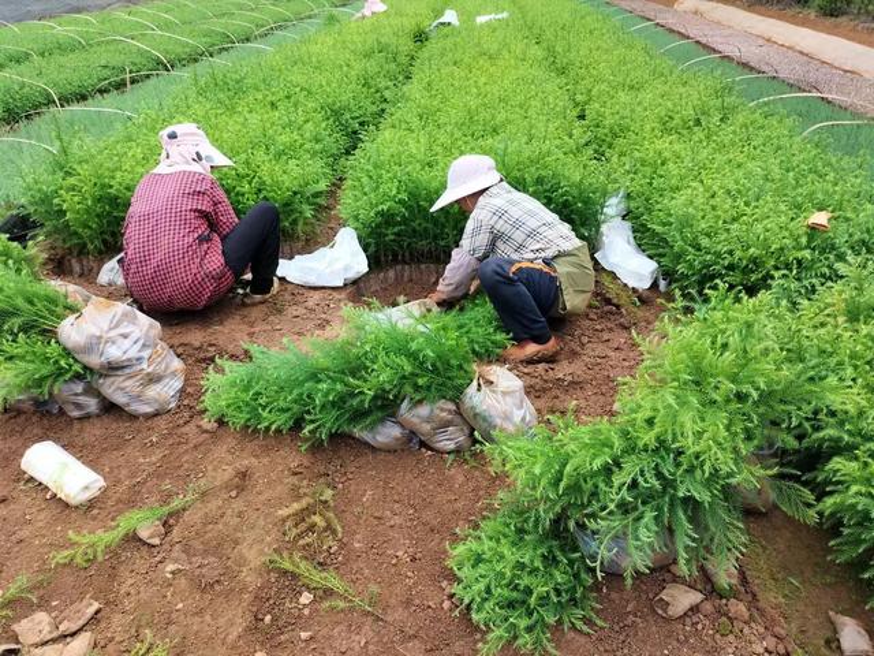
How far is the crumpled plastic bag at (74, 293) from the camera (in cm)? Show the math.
Edges: (49, 280), (86, 305)
Real size ≈ 26.8 cm
Size in the image = √((86 − 49)² + (305 − 280)²) = 45 px
Focal length ≈ 650 px
Distance from the camera = focal length × real size / size in the image = 650 × 26.8 / 45 = 387.1 cm
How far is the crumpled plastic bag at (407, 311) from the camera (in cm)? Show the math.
Edges: (379, 319), (436, 304)
Real size ≈ 33.2 cm
Size in the image = √((436 − 379)² + (319 − 304)²) = 59 px
Distance from the camera = focal length × real size / size in the image = 650 × 33.2 / 59 = 365.8 cm
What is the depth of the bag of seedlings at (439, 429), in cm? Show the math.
Edges: (407, 400), (467, 450)
Real size ≈ 36.8 cm
Size in the image = √((467 − 407)² + (450 − 400)²) = 78 px
Distance from the camera = focal length × real size / size in the image = 650 × 36.8 / 78 = 306.7 cm
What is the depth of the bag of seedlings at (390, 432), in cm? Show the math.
Edges: (352, 434), (419, 444)
Real size ≈ 32.7 cm
Size in the image = √((419 − 352)² + (444 − 434)²) = 68 px
Distance from the camera = focal length × real size / size in the image = 650 × 32.7 / 68 = 312.6 cm
